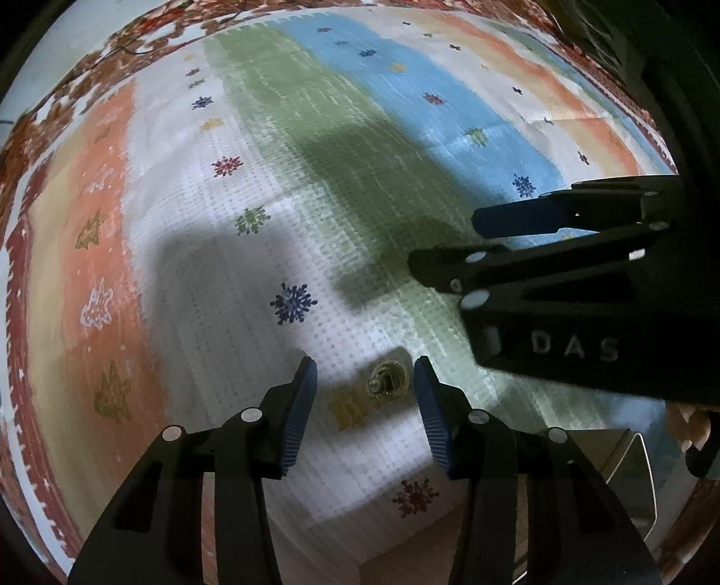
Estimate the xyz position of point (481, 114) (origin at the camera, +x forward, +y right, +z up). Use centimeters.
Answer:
(20.2, 11.0, 17.2)

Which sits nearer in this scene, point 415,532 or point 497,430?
point 497,430

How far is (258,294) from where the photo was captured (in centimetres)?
13.6

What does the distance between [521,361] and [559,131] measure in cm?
32.7

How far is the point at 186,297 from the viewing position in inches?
5.19

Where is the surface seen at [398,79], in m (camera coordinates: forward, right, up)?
(0.209, 0.033, 0.215)

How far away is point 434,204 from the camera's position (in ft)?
0.54

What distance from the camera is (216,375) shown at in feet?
0.40

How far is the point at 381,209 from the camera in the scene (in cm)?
15.8

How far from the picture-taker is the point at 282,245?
5.75 inches

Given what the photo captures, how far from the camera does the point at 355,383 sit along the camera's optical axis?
127mm

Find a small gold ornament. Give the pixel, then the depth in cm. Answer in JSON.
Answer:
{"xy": [386, 381], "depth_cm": 12.9}

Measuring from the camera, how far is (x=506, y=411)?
129 mm

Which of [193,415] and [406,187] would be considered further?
[406,187]

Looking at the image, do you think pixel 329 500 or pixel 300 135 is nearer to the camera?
pixel 329 500

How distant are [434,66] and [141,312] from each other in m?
0.36

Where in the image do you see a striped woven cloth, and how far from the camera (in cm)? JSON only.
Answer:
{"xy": [252, 279], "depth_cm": 13.9}

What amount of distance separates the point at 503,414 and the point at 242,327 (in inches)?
5.77

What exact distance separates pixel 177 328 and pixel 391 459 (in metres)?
0.13
